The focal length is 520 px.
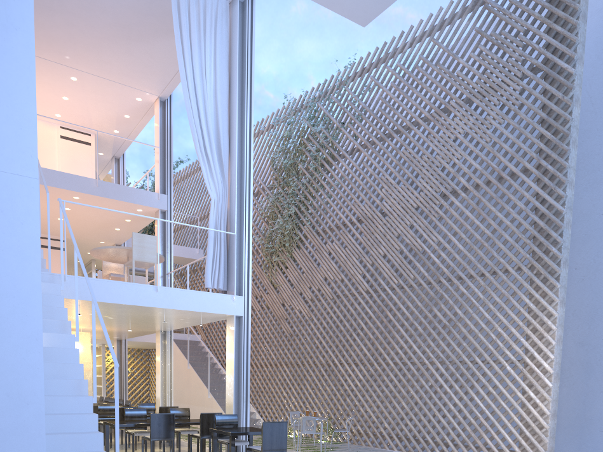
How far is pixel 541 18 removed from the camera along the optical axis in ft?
16.5

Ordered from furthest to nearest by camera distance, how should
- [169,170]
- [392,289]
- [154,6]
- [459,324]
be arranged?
[169,170] → [392,289] → [154,6] → [459,324]

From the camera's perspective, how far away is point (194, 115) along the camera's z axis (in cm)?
479

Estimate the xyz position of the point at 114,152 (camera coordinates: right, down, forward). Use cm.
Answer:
(-255, -93, 800)

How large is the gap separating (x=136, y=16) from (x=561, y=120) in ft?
11.8

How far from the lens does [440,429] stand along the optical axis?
4.67m

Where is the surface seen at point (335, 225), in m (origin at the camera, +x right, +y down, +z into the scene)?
(0.39, 0.01, 6.49)

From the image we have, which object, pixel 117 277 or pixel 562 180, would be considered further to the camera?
pixel 117 277

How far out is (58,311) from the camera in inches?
133

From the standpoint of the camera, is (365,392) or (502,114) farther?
(365,392)

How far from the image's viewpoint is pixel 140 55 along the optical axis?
5.94m

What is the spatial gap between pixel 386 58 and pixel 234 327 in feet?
11.4

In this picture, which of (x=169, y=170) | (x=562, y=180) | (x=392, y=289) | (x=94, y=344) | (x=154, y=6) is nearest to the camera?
(x=94, y=344)

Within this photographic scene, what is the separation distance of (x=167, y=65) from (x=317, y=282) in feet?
8.51

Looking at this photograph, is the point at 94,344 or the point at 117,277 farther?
the point at 117,277

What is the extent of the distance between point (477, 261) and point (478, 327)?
1.41 meters

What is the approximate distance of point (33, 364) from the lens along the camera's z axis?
1.86 m

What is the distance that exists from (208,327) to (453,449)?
4704 millimetres

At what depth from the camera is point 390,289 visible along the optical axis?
18.5 feet

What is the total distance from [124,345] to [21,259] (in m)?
5.92

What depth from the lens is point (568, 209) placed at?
454 cm

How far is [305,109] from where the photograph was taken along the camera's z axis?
7.45 m

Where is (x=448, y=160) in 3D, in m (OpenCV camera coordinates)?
(1.34, -0.54, 5.40)
